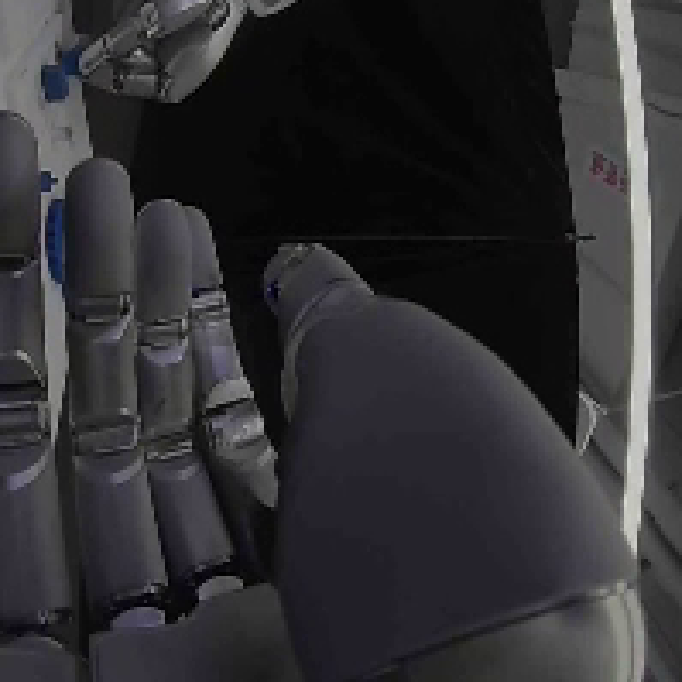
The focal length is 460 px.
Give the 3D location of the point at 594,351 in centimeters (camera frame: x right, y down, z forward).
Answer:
(154.4, 6.7, 259.9)

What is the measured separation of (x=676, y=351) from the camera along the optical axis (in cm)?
233.4

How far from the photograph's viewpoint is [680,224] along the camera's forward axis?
78.59 inches

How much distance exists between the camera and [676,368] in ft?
7.638

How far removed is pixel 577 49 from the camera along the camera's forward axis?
2682 millimetres

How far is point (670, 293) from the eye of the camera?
7.197 feet

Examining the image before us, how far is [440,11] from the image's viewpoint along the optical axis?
83.2 cm

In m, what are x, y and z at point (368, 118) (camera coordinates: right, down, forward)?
(0.051, -0.319, 0.795)

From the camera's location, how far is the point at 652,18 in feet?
6.704

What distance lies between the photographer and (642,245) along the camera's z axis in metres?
1.213

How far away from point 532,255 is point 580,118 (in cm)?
235.8

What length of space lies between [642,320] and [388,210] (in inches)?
36.37

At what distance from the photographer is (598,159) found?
255.9 centimetres

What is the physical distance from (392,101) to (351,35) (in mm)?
124

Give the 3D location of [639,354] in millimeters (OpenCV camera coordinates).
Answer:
(900, 44, 1243)

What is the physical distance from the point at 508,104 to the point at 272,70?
1.584ft
